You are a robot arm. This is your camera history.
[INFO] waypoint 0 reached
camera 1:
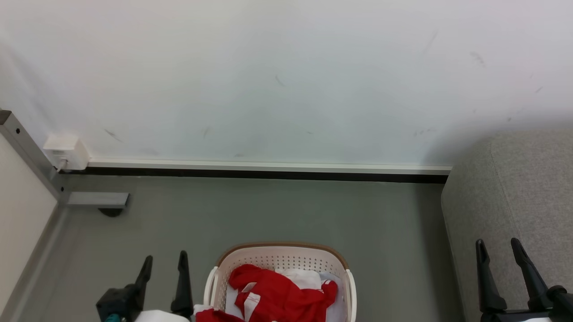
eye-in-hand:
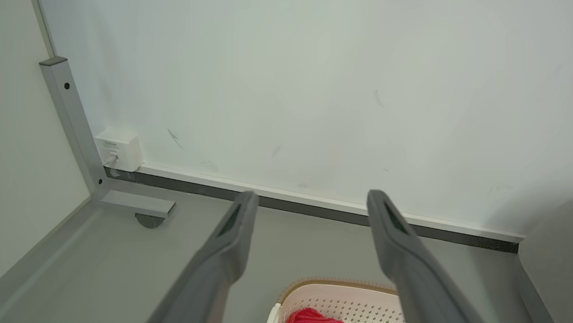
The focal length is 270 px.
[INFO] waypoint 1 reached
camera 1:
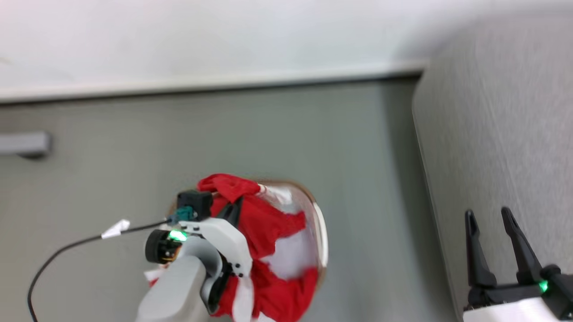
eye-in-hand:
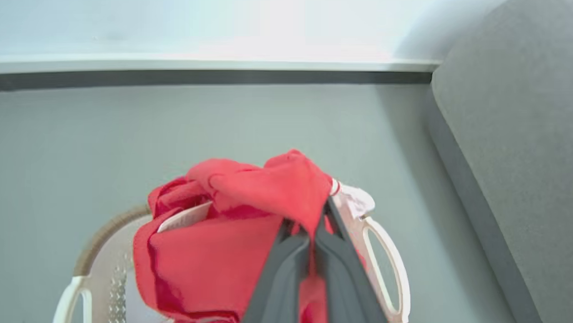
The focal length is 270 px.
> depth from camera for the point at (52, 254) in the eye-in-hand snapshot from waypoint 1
It's about 0.369 meters away.
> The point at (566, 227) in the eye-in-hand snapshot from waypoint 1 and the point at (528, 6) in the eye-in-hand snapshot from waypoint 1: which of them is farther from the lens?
Probably the point at (528, 6) in the eye-in-hand snapshot from waypoint 1.
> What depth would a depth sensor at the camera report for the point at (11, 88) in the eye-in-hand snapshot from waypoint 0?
0.440 meters.
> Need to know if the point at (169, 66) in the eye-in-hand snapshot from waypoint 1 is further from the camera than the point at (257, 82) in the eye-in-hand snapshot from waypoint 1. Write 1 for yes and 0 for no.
0
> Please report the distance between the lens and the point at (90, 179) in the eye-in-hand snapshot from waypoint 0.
0.615 meters, roughly.
